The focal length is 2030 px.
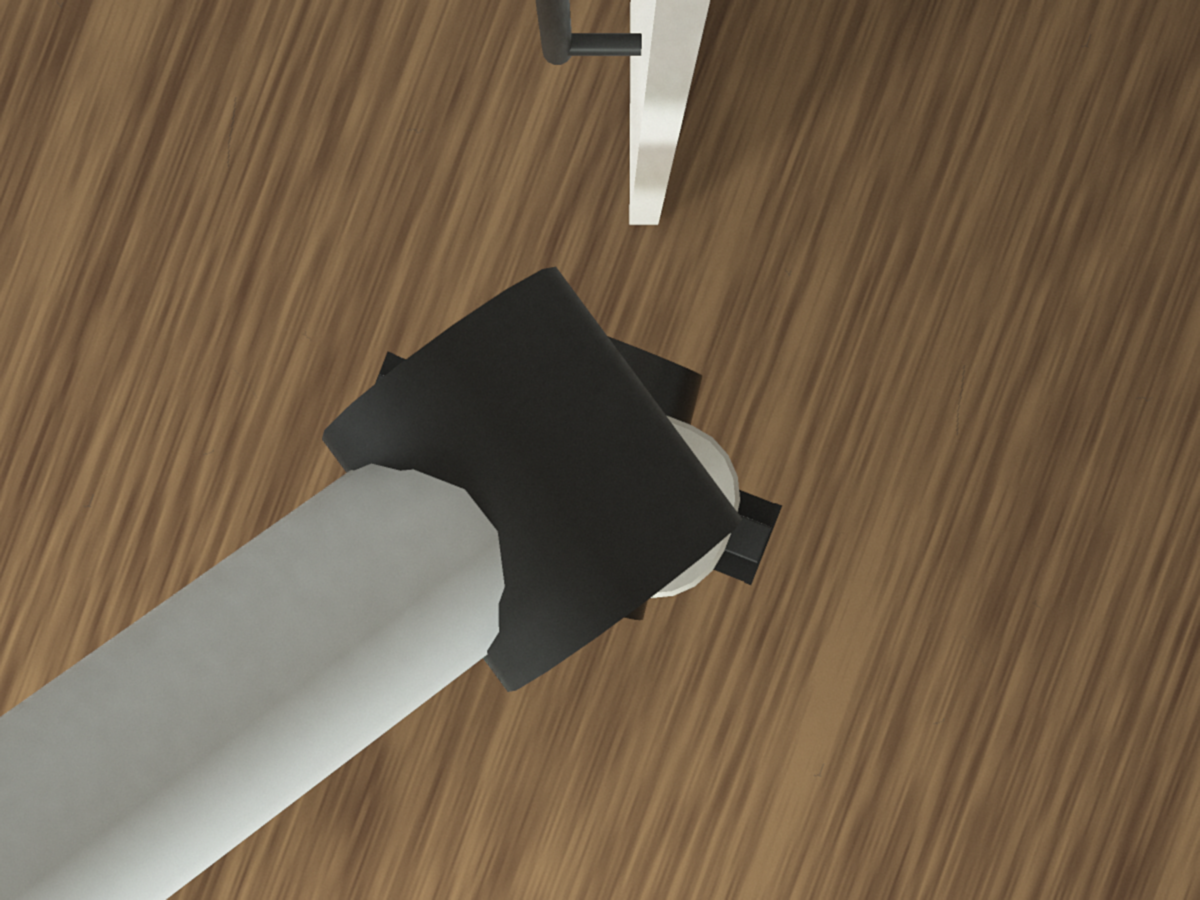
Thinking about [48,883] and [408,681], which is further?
[408,681]

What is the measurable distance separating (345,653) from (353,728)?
0.018m

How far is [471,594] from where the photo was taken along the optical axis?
1.435 feet

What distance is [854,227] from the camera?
39.60 inches

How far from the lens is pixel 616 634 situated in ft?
3.292

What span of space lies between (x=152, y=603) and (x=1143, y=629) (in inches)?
19.26

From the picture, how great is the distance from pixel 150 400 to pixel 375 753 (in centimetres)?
20.7

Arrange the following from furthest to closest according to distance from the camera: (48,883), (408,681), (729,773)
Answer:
(729,773) → (408,681) → (48,883)

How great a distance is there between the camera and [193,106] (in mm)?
1007

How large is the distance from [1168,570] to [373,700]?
66.0 centimetres

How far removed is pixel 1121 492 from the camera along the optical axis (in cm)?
100.4

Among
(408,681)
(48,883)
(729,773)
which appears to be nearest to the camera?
(48,883)

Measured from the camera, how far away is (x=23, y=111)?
1.007m

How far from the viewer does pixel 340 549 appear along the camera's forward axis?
432mm

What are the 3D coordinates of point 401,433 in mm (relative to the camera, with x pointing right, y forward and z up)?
(-43, 441, 4)

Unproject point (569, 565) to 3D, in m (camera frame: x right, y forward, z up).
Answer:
(-0.007, 0.436, -0.025)

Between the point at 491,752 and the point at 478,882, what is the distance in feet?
0.211

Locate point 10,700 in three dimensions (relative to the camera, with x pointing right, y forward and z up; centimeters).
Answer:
(-29.1, 100.3, -12.4)

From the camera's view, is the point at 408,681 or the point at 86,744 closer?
the point at 86,744

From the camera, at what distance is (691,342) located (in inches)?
39.57

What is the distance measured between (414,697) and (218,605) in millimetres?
47

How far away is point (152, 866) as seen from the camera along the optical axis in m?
0.413

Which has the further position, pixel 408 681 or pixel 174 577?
pixel 174 577
